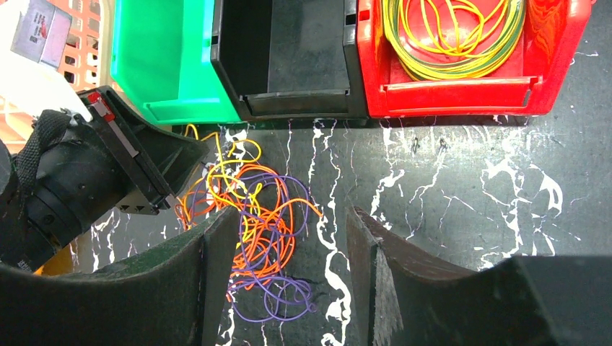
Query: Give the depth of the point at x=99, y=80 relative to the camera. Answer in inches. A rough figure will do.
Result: 12 inches
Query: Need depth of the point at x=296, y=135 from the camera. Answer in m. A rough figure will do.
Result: 0.31 meters
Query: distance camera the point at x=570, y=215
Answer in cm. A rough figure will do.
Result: 22 centimeters
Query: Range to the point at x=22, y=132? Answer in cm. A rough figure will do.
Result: 37 centimeters
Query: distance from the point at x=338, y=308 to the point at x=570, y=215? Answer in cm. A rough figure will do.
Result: 20 centimeters
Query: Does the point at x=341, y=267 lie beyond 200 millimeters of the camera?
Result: yes
